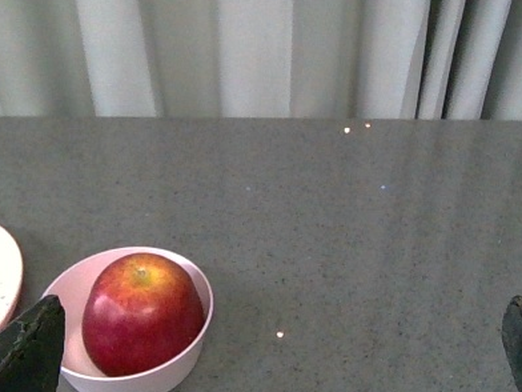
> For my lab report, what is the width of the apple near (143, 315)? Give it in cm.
8.1 cm
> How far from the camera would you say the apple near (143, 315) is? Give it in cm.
33.5 cm
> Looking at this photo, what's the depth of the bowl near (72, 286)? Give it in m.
0.399 m
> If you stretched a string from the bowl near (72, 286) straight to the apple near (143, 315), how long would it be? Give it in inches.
3.6 in
